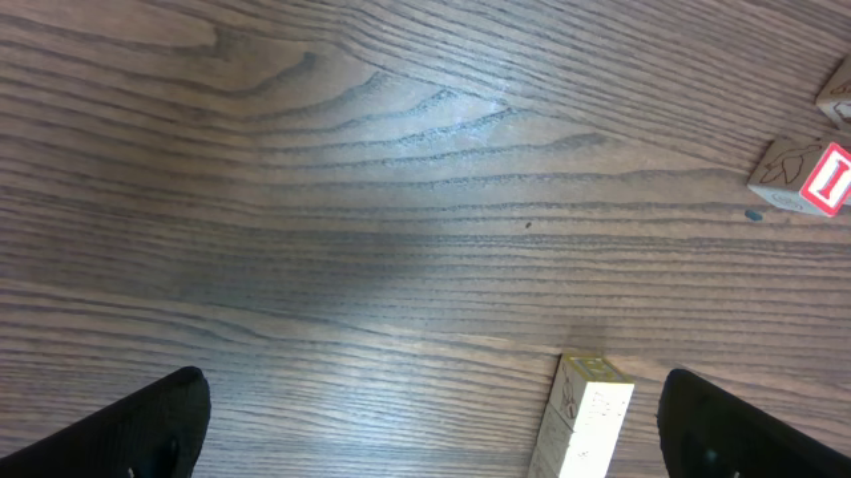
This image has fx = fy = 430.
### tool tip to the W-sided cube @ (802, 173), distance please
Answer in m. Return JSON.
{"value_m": 0.240}

